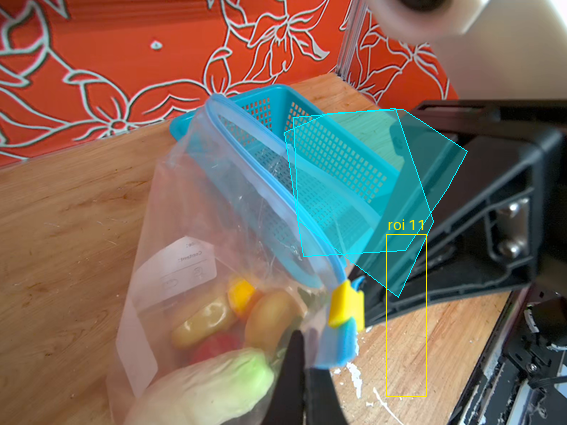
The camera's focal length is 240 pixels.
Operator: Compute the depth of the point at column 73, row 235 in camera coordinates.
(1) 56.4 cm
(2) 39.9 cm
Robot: 2
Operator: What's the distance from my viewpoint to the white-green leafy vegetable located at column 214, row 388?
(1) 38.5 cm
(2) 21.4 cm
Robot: 2
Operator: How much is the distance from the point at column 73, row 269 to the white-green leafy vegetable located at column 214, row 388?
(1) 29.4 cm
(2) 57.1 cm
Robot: 1
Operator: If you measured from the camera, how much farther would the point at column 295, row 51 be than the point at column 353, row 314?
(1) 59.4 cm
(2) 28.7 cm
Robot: 1
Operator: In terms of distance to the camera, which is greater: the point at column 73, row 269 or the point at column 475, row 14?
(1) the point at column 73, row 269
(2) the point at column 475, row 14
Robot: 1
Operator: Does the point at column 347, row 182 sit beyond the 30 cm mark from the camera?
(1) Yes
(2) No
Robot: 1
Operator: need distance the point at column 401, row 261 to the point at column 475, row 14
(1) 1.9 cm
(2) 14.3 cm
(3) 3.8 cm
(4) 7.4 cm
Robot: 4
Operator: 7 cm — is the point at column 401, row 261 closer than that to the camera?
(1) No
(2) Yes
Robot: 1
